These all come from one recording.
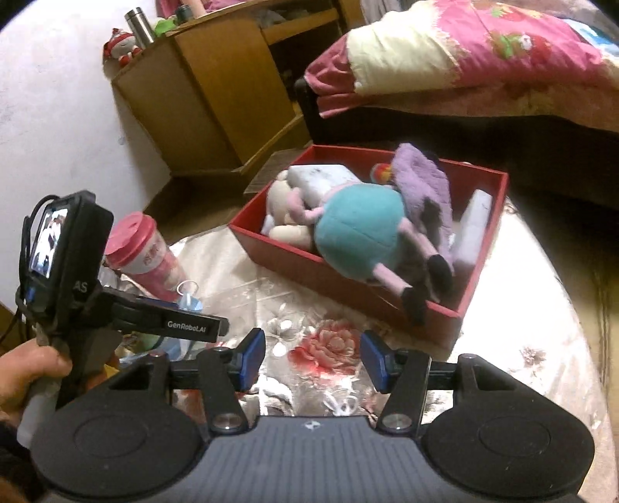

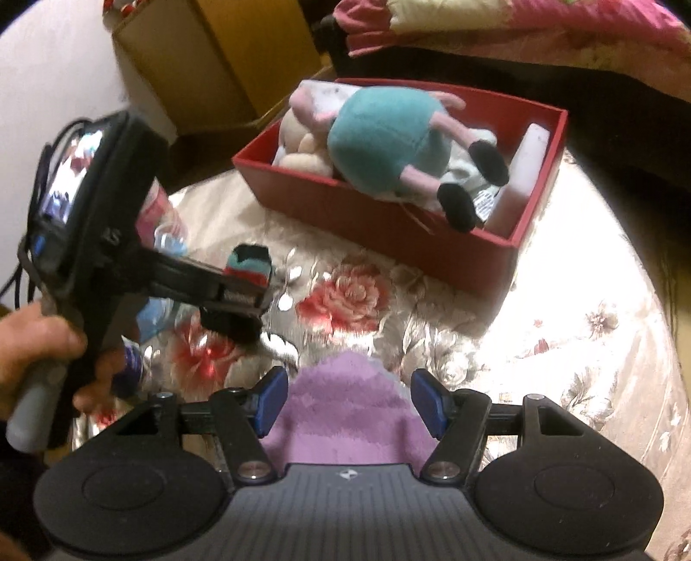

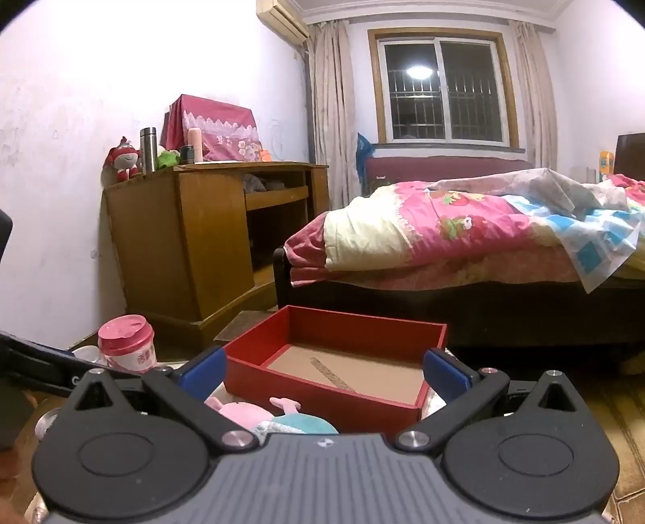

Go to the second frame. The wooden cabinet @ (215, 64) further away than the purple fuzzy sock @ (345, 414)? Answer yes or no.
Yes
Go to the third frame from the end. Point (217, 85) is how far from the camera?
68.2 cm
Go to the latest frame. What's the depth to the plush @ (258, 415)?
27.2 cm
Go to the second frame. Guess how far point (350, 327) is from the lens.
24.3 cm
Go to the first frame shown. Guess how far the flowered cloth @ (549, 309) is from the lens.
21.4 cm
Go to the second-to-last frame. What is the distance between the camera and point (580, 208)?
23.2 cm
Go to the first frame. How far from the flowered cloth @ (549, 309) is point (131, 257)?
45.2 cm
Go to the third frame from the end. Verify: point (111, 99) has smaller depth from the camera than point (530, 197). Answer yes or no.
No
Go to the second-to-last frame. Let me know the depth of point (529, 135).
21.1 cm
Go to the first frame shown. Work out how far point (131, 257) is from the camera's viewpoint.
28.3 cm
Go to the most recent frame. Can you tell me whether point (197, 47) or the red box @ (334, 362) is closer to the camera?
The red box @ (334, 362)
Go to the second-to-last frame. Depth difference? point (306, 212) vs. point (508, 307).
7.8 cm
